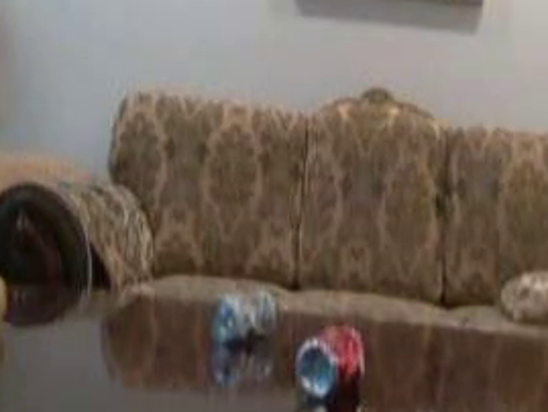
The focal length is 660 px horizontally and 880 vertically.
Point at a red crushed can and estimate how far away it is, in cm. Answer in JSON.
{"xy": [331, 357], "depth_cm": 82.3}
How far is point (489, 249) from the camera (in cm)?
241.0
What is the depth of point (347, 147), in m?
2.512
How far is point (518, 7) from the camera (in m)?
2.756
